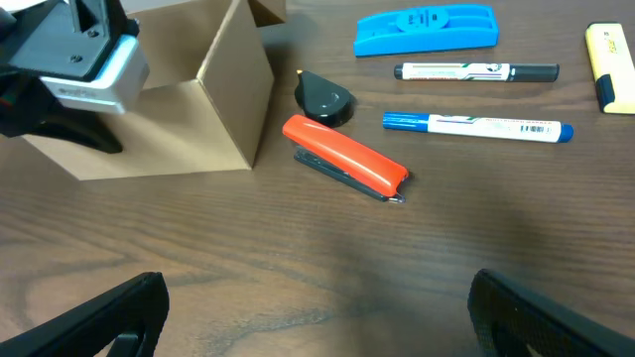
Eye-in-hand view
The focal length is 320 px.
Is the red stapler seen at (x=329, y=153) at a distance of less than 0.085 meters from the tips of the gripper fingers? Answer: No
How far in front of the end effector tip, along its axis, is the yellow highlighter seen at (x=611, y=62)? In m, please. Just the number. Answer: 0.211
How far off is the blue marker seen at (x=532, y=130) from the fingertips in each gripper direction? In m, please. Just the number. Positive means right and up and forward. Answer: +0.162, +0.004, +0.161
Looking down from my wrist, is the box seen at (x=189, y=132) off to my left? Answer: Yes
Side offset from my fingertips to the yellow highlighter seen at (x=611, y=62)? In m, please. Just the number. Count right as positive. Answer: +0.245
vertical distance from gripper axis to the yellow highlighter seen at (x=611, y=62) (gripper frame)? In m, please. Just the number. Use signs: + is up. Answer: +0.047
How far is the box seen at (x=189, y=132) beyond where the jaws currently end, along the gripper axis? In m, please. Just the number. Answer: 0.173
